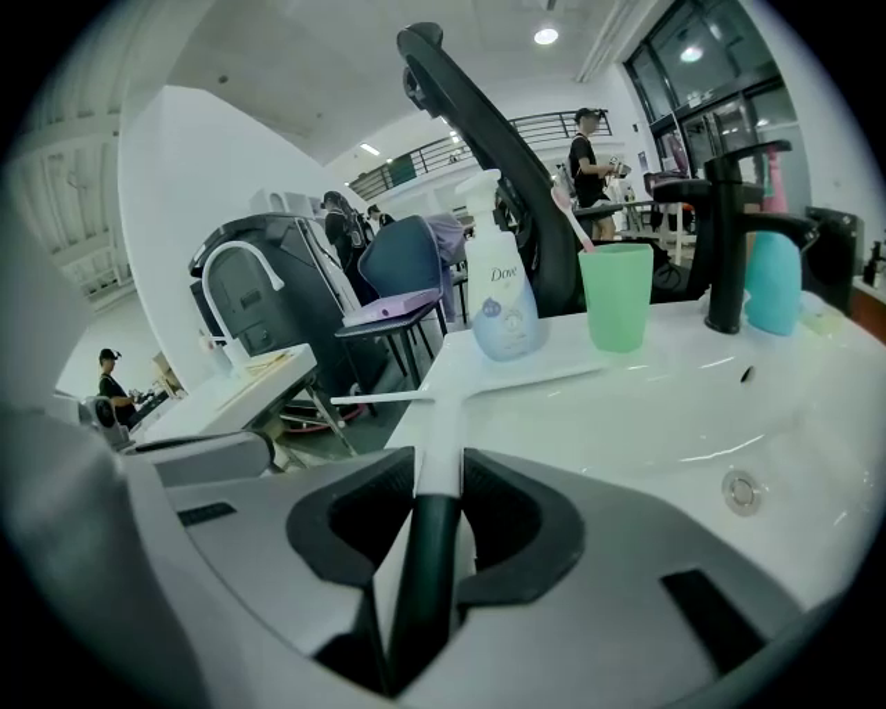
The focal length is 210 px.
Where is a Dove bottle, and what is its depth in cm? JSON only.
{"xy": [501, 298], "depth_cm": 17.5}
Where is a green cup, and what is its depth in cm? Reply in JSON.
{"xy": [618, 292], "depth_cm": 14.1}
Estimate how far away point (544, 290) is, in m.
0.312
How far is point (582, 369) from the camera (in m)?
0.166
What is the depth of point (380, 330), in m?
0.689
